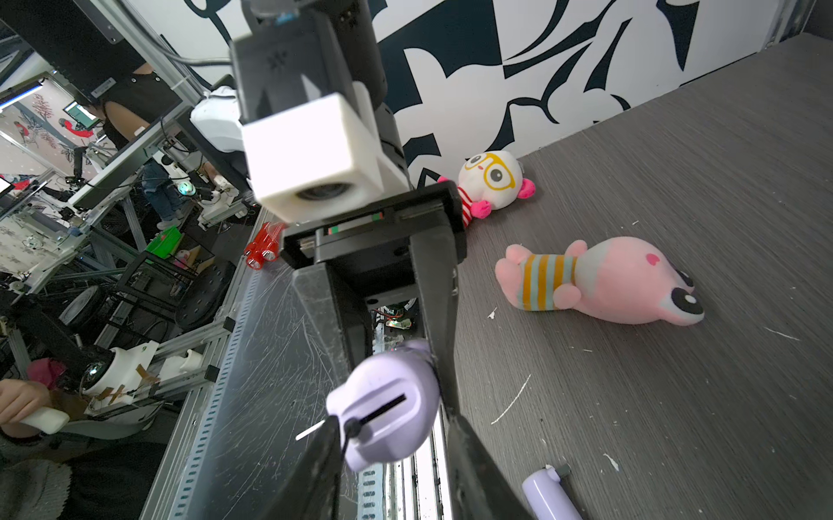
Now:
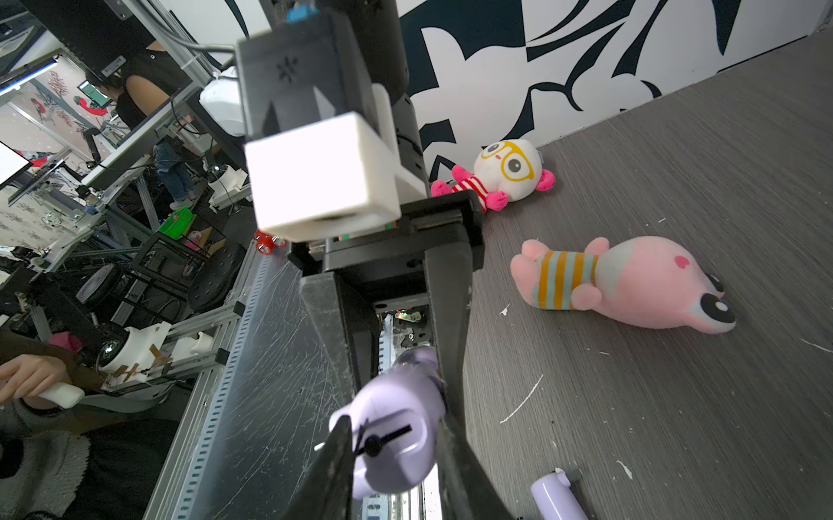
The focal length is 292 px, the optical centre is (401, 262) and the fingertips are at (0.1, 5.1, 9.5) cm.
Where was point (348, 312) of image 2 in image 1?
[340, 301]
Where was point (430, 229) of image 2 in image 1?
[414, 218]
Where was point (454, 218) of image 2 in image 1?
[436, 207]
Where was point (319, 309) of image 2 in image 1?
[312, 298]
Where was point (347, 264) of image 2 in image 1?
[337, 254]
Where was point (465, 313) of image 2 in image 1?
[451, 297]
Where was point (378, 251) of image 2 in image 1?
[366, 241]
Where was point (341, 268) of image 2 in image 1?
[331, 259]
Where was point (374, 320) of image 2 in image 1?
[366, 316]
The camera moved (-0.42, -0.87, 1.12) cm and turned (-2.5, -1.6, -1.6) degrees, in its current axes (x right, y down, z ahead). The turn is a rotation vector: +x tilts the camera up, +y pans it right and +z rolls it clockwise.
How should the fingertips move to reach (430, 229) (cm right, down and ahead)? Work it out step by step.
Match in image 1: (414, 218)
Lens distortion: small, but non-square pixels can throw off triangulation
Depth by eye ≈ 14.7 cm
Right of the camera = (x - centre x) * depth / focal length = (430 - 401) * 14.7 / 292 = 1.5 cm
Down from the camera = (y - centre y) * depth / focal length = (229 - 262) * 14.7 / 292 = -1.7 cm
From the fingertips = (right, down, depth) - fingertips = (1.5, -1.7, 14.7) - (0.1, 5.1, 9.5) = (1.4, -6.8, 5.2) cm
If I closed now, would that point be between the fingertips? no
